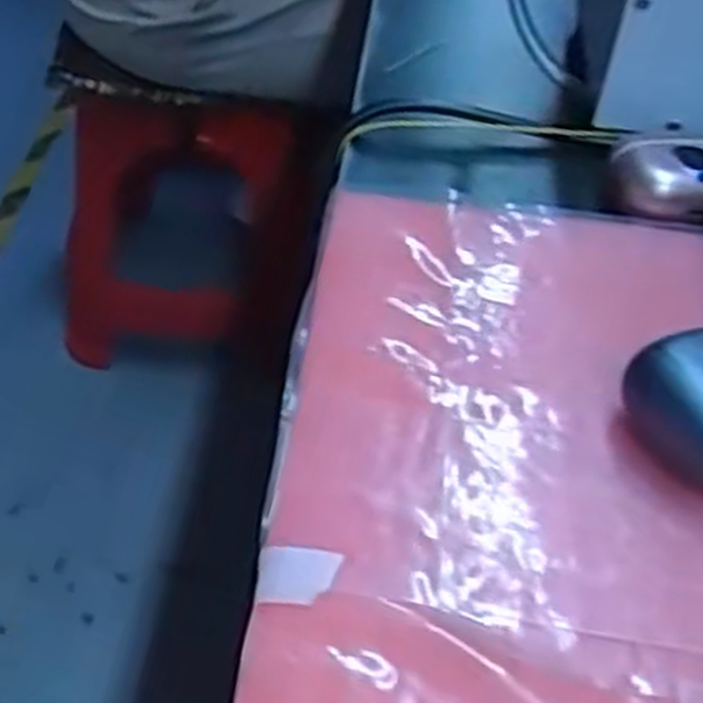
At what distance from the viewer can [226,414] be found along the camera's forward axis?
4.268 ft

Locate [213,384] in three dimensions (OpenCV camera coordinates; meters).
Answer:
(-0.179, 0.043, 1.313)

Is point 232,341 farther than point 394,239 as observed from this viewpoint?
Yes

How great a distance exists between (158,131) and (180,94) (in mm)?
295

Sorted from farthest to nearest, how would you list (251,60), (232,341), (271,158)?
(232,341) > (271,158) > (251,60)

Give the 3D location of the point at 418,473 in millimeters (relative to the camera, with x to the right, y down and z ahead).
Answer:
(21, 39, 333)

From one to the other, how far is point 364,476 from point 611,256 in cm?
15.3

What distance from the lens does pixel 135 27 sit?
0.990 m

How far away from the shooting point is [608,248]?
1.396 ft

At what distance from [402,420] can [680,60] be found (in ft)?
0.727

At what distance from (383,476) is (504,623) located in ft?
0.201

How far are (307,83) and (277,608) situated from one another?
0.805 meters

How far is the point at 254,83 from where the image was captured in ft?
3.414

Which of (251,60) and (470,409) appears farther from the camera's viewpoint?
(251,60)

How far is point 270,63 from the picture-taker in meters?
1.010

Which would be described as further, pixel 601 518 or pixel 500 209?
pixel 500 209

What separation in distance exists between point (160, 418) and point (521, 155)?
0.909 m

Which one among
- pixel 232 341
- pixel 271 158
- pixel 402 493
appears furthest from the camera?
pixel 232 341

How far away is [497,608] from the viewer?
0.301 metres

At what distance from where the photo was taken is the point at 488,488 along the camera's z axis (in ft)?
1.094

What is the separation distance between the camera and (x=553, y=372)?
0.371m

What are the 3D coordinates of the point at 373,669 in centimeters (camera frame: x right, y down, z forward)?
(0.6, 8.7, 28.5)

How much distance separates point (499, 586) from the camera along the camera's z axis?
307mm
